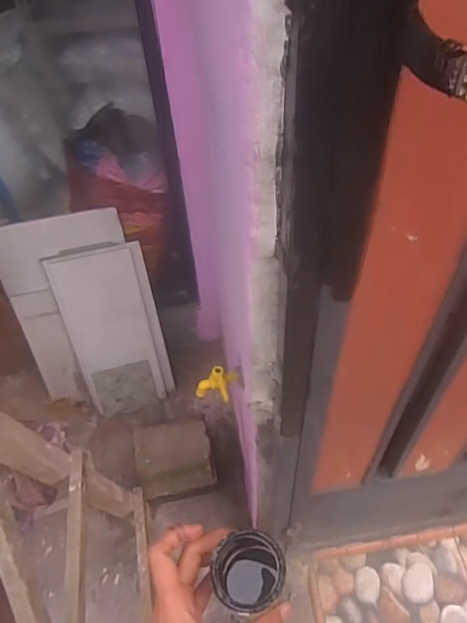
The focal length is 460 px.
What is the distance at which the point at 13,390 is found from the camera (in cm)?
177.0

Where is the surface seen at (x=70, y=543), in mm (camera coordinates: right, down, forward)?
(-321, 459, 916)

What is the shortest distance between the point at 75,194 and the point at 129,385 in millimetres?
689

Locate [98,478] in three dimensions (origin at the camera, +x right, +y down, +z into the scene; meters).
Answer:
(-0.333, 0.414, 1.146)

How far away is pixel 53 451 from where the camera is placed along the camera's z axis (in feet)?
3.209

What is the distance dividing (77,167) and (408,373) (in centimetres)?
121.5

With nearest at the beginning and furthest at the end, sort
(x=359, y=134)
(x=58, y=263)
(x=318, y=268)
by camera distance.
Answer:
(x=359, y=134)
(x=318, y=268)
(x=58, y=263)

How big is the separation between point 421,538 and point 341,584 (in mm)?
257

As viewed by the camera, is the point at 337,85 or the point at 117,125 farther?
the point at 117,125

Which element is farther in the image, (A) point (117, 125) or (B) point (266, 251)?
(A) point (117, 125)

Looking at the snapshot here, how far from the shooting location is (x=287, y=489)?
86.2cm

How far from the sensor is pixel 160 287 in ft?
5.760

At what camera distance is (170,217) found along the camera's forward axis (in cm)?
150.3

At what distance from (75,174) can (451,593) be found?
160.7 cm

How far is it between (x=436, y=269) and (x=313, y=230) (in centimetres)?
14.8

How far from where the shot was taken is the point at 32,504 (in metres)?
1.020

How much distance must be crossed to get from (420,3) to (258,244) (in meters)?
0.225

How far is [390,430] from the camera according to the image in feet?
2.392

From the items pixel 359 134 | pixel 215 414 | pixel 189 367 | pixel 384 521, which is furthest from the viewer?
pixel 189 367

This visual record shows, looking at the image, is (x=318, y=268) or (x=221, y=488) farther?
(x=221, y=488)

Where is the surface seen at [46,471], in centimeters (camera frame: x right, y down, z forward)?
(-39.5, 33.9, 98.0)

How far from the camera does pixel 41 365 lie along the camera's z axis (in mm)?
1661

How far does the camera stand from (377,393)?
625mm
